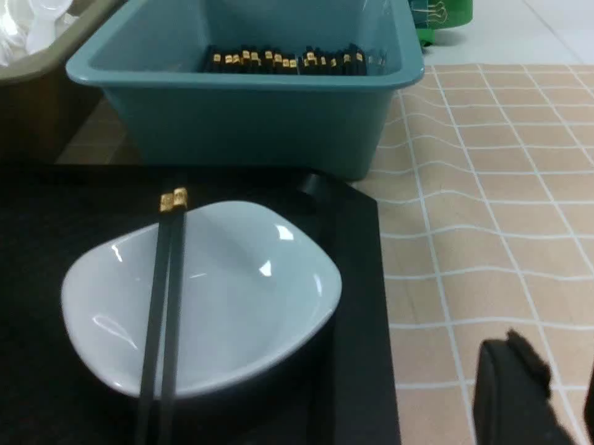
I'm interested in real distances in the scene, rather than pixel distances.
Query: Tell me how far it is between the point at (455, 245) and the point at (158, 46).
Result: I get 30.8 cm.
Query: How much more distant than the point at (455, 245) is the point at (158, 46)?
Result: That's about 13.9 cm.
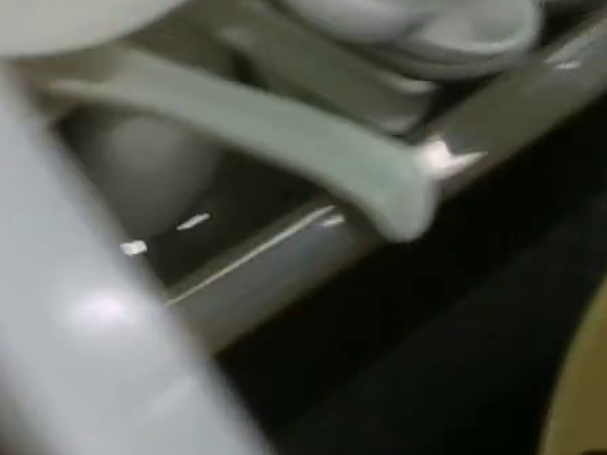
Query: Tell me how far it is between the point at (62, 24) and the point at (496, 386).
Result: I get 14.2 cm.
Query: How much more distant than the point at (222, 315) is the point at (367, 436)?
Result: That's about 7.6 cm.
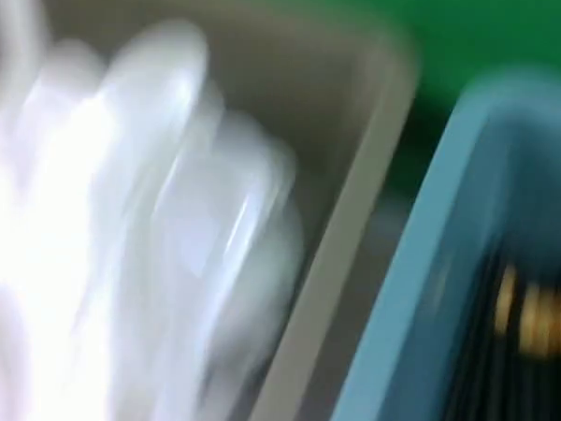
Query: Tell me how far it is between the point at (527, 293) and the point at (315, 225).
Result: I get 11.0 cm.
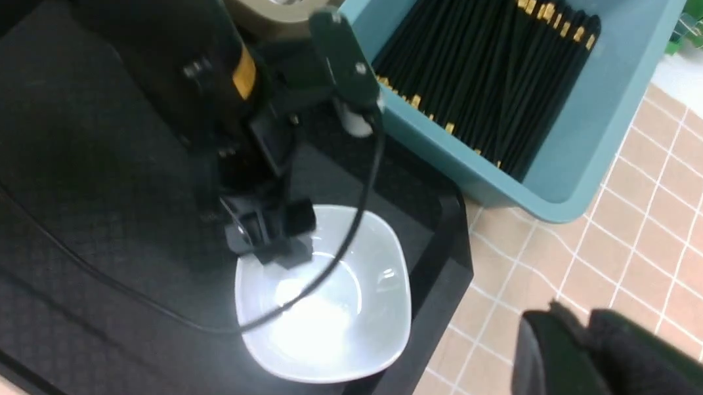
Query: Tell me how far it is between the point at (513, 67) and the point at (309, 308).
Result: I get 29.3 cm.
